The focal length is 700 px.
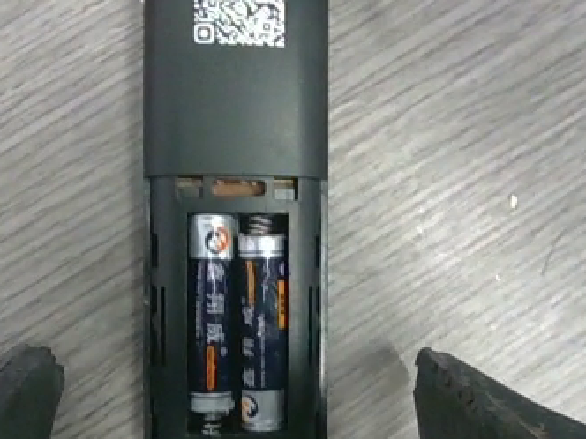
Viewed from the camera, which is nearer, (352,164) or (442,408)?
(442,408)

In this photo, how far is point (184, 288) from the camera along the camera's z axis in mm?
143

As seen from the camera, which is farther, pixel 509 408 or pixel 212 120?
pixel 212 120

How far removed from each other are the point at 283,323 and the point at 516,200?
0.065m

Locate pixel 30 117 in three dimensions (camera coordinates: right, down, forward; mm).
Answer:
(-58, -23, 152)

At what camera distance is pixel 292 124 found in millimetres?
147

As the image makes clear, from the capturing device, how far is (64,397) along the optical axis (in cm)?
14.8

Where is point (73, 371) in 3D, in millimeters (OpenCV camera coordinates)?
(-49, 34, 149)

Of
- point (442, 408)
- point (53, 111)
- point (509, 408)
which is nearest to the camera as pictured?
point (509, 408)

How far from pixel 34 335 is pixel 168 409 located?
1.37 inches

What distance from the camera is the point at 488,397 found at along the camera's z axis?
4.43 inches

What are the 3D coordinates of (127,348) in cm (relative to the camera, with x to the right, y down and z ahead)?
(-3.7, 2.9, 15.1)

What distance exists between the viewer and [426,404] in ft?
0.460

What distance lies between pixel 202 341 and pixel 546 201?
8.8 centimetres

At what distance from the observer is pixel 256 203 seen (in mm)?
146

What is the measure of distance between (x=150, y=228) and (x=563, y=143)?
0.327 feet

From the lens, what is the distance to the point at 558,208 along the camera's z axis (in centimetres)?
17.0

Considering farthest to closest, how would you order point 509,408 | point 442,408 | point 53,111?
point 53,111 > point 442,408 > point 509,408

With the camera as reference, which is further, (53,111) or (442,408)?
(53,111)

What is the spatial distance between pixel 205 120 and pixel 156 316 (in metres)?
0.042

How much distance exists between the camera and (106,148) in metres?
0.154

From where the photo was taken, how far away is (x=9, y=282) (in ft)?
0.486

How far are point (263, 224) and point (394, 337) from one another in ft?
0.137
